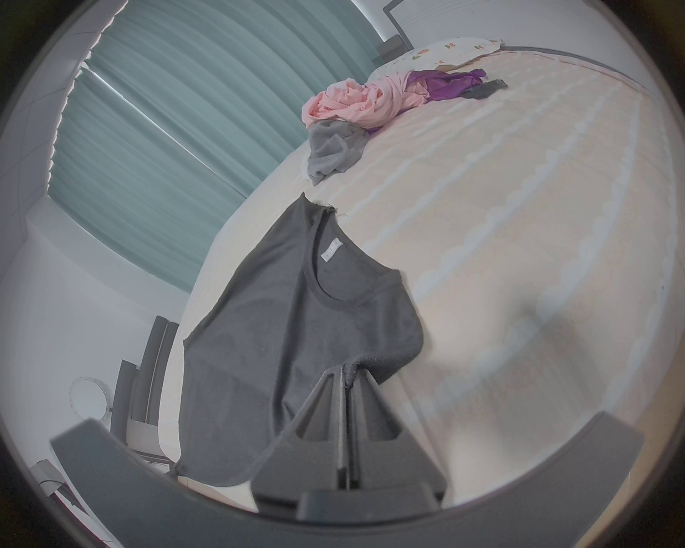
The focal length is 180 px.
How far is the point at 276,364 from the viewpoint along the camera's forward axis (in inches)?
7.22

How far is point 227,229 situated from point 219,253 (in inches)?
13.19

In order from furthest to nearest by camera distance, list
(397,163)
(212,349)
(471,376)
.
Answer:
(212,349) → (397,163) → (471,376)

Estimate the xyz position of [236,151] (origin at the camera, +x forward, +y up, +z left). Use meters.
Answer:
(1.171, 0.977, 0.841)

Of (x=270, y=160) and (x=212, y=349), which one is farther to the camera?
(x=270, y=160)

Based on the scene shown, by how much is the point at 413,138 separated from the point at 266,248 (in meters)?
0.328

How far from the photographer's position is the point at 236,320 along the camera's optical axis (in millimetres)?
296

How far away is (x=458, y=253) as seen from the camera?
13.9cm

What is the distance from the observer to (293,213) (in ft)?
1.039

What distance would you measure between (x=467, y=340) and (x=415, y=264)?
3.10 inches

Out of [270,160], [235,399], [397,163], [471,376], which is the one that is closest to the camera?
[471,376]

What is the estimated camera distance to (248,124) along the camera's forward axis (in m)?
1.060

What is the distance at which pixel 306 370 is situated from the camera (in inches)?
6.43

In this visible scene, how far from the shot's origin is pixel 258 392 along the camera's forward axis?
0.609 feet

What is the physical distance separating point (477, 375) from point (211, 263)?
1041mm

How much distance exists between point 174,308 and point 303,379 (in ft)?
8.941

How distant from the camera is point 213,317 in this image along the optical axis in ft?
1.254

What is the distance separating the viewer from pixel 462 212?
0.152 meters

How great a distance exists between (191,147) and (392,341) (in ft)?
6.115

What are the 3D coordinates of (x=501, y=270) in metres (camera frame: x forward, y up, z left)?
(0.111, 0.003, -0.118)

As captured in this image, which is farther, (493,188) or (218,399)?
(218,399)

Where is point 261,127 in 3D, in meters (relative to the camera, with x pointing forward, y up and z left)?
(1.105, 1.112, 0.613)

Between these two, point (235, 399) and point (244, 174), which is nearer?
point (235, 399)
